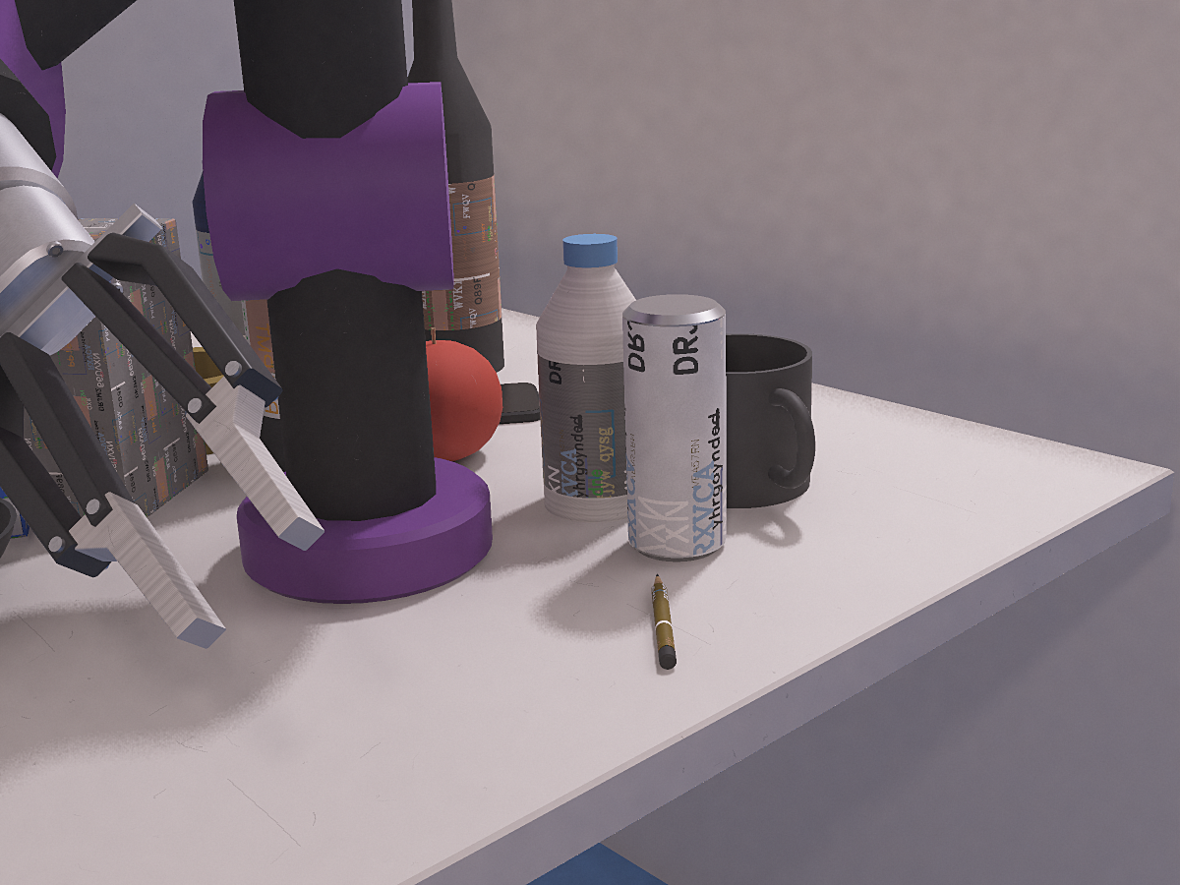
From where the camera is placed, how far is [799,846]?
138.5 cm

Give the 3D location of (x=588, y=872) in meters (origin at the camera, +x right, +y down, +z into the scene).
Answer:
(-0.002, 0.484, 1.586)

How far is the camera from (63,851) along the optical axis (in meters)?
0.519

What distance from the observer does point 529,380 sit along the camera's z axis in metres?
1.076

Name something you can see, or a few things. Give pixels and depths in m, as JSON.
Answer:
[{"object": "bottle", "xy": [584, 385], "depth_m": 0.775}, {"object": "pen", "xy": [663, 625], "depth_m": 0.658}]

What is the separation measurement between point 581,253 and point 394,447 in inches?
5.94

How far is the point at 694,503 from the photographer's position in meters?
0.732

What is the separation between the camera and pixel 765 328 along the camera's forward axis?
4.104 ft

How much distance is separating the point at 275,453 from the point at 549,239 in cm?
61.6

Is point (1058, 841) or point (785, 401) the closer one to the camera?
point (785, 401)

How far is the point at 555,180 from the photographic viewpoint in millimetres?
1411

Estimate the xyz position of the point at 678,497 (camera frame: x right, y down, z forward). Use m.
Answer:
(0.046, 0.028, 0.730)

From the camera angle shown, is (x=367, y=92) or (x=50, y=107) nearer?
(x=50, y=107)

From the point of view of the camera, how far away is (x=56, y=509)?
41.0 centimetres

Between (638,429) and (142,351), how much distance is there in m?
0.352

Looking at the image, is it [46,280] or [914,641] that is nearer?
[46,280]

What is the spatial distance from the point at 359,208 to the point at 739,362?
0.980 feet

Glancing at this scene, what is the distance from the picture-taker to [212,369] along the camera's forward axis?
1005mm
